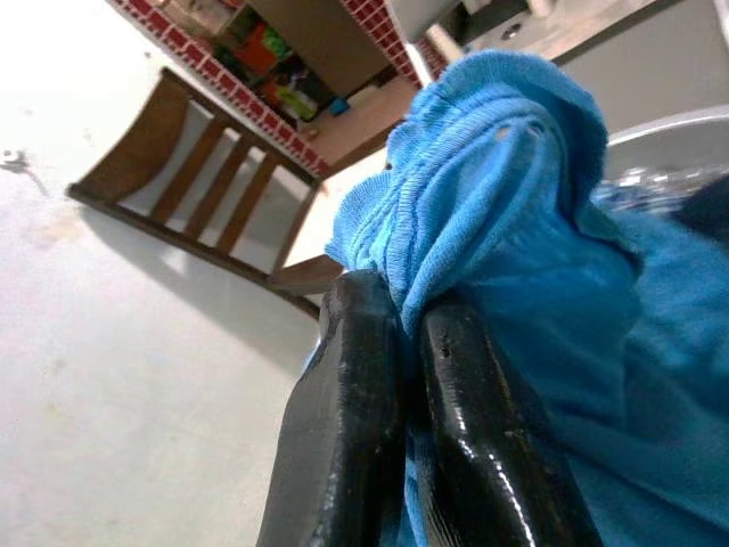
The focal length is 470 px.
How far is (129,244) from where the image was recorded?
1008mm

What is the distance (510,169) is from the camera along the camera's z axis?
8.5cm

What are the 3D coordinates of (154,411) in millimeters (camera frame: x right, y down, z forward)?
(-450, 293, 972)

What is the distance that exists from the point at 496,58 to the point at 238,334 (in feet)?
3.63

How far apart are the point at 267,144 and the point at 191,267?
37.3 cm

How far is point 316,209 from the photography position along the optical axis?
1.12 m

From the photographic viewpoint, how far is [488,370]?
6.6cm

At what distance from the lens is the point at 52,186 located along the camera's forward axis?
0.94 meters

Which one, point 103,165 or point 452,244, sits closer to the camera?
point 452,244

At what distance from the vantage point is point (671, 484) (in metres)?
0.09

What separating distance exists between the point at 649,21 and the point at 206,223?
3.021 ft

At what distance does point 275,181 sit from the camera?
4.234 feet

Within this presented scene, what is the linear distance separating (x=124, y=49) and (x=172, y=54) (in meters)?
0.11

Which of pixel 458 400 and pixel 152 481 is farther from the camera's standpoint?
pixel 152 481

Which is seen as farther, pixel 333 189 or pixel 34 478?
pixel 333 189

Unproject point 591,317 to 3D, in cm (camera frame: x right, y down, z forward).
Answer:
(5.3, 1.1, 10.9)

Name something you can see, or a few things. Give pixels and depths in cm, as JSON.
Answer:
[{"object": "bright blue knitted cloth", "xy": [501, 227], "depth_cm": 8.6}, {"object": "dark wooden chair", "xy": [215, 194], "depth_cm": 110.2}]

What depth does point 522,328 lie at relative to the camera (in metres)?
0.10
